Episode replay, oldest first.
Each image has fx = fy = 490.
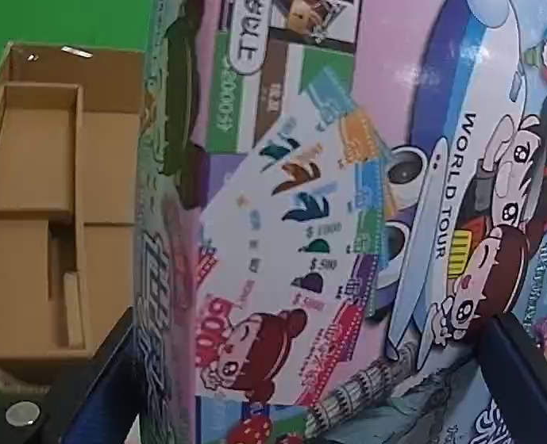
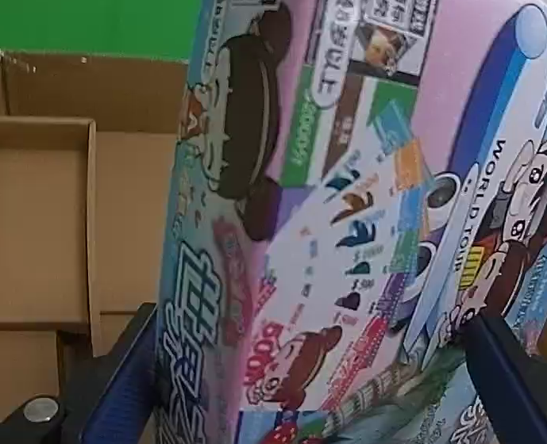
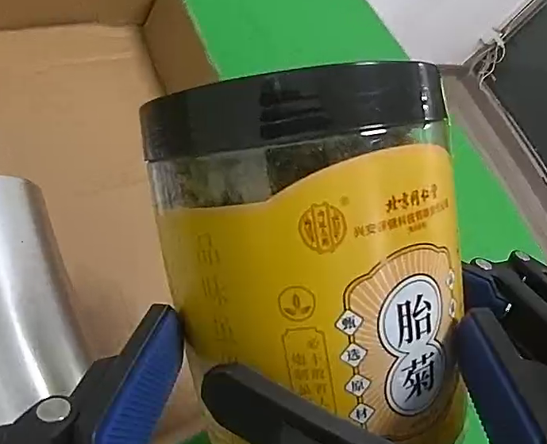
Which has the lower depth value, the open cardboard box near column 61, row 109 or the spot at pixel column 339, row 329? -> the spot at pixel column 339, row 329
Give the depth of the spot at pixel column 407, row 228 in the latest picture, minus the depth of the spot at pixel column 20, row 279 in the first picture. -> -20.0 cm
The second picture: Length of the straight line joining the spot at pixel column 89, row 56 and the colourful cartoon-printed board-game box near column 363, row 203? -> 30.5 cm
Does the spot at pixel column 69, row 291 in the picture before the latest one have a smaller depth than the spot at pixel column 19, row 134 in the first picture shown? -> yep
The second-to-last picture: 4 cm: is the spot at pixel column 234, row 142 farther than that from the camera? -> yep
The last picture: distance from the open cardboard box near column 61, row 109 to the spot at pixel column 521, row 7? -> 231.6 cm
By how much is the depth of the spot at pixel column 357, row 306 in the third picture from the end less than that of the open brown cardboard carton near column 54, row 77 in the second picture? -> 23.0 cm
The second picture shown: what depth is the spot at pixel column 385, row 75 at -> 6.8 cm
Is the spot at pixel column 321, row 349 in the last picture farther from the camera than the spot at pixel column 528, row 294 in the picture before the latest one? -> nope
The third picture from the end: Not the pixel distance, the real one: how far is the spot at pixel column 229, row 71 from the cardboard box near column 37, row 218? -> 31.2 cm
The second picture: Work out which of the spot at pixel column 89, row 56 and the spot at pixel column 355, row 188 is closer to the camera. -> the spot at pixel column 355, row 188
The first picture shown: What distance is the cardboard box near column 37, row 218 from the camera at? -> 32.8 cm
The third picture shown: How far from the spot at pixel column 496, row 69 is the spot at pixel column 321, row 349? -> 259.1 cm
